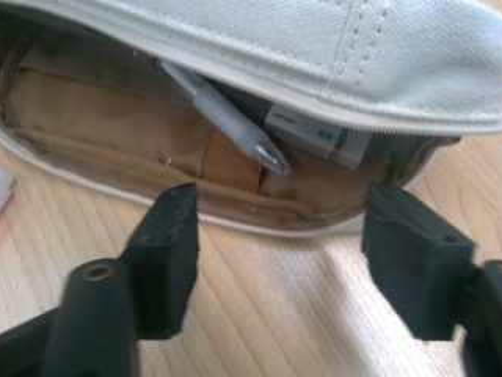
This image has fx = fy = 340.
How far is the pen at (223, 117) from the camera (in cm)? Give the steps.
Physical span ≈ 1.1 cm
Opposite edges: (217, 125), (234, 106)
Span in pixels = sqrt((234 - 217)^2 + (125 - 106)^2) = 25 px
Depth = focal length * physical span / span in pixels = 340 * 1.1 / 25 = 15.0 cm
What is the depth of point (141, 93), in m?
0.17
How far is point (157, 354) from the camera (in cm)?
12.9
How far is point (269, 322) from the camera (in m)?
0.13
